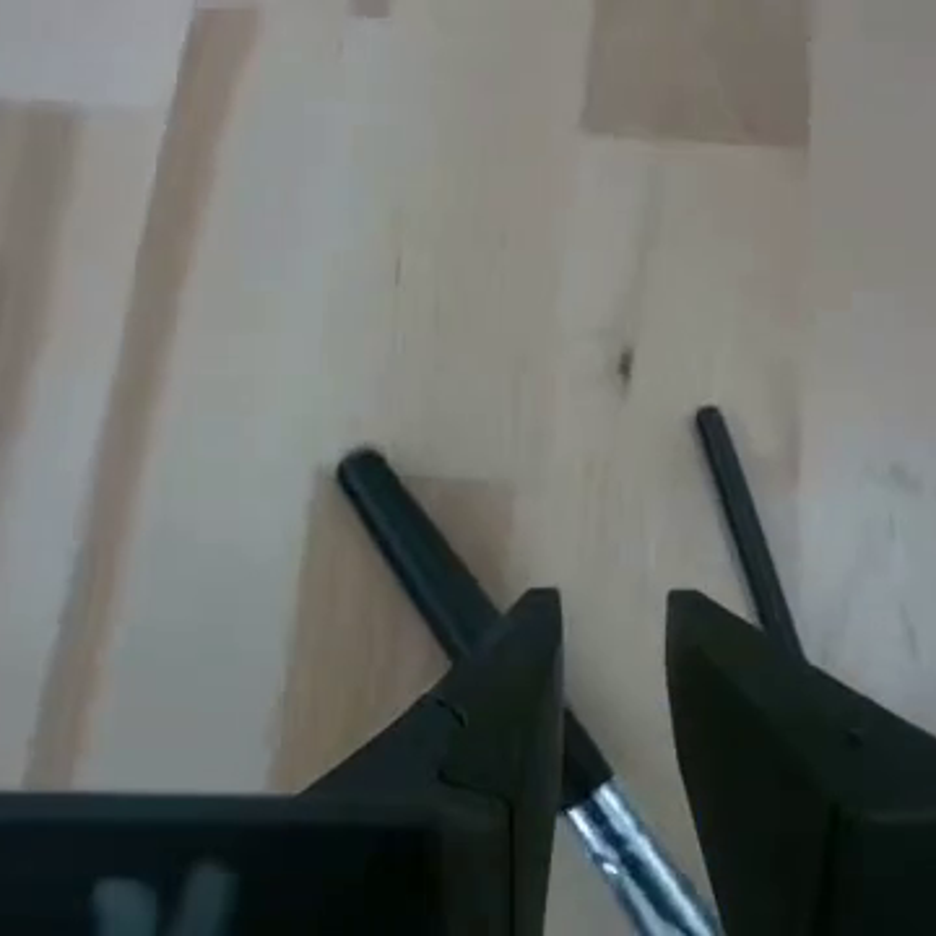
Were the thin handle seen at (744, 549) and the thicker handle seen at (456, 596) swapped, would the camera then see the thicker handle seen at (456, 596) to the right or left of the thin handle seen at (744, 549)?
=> right
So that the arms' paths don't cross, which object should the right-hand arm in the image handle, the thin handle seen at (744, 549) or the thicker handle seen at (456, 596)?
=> the thin handle
